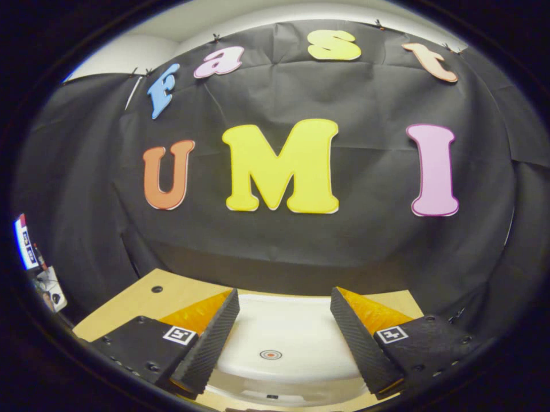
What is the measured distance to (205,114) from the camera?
0.548m

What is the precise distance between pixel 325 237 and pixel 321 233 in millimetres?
20

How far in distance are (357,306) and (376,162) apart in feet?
1.473

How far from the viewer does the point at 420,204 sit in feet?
1.273

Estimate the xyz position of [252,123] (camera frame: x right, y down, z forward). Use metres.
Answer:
(-0.071, -0.284, 0.504)

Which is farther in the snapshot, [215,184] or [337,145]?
[215,184]

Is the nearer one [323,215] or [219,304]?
[219,304]

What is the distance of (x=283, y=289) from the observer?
1.978ft

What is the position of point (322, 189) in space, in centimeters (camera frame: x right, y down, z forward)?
(13.1, -5.3, 49.1)

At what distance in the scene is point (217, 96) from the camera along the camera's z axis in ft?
1.711

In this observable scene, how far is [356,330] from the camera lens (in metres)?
0.075

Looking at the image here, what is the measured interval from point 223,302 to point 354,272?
0.513m

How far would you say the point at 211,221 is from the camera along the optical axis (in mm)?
613

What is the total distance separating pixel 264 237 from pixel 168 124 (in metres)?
0.658

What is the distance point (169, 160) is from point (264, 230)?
1.614 feet

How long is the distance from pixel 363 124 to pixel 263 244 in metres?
0.512

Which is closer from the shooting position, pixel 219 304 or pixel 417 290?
pixel 219 304

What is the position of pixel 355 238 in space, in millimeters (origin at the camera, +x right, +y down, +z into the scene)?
(232, 106, 486)

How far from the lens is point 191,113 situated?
22.13 inches

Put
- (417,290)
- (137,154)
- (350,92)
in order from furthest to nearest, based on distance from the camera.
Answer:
(137,154) → (417,290) → (350,92)

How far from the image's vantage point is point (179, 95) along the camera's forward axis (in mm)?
558

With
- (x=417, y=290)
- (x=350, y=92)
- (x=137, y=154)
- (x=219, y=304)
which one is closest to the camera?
(x=219, y=304)

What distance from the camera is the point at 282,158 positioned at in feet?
1.643
